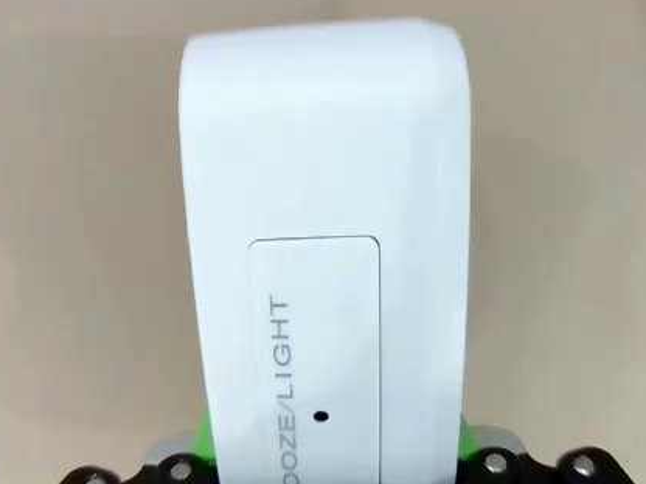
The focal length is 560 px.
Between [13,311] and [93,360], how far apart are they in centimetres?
3.7

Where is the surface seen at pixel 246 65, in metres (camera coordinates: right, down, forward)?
(-0.013, -0.029, 0.089)

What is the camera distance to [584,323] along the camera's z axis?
0.220 m

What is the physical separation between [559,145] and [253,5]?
0.125 m

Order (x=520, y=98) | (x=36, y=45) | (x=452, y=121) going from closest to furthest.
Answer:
(x=452, y=121) < (x=36, y=45) < (x=520, y=98)

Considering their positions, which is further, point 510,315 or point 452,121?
point 510,315

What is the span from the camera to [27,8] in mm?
171

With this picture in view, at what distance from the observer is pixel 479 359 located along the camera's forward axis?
0.216m

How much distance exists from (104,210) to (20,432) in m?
0.100

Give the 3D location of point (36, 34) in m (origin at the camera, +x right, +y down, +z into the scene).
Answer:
(-0.102, -0.073, 0.173)

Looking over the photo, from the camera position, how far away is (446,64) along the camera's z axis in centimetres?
8.8

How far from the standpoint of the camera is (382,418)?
9.9 cm

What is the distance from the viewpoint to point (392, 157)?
8.9cm

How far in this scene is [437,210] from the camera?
91 millimetres

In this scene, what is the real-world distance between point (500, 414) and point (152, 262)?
153 millimetres

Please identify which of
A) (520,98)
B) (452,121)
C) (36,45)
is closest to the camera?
(452,121)

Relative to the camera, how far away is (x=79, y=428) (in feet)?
0.658

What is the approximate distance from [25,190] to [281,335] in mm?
136

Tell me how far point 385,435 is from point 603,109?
6.68 inches

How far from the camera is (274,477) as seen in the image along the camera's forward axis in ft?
0.332

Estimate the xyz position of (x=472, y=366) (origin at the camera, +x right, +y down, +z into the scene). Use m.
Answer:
(0.060, 0.050, 0.216)

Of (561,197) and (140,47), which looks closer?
(140,47)

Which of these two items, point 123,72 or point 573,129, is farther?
point 573,129
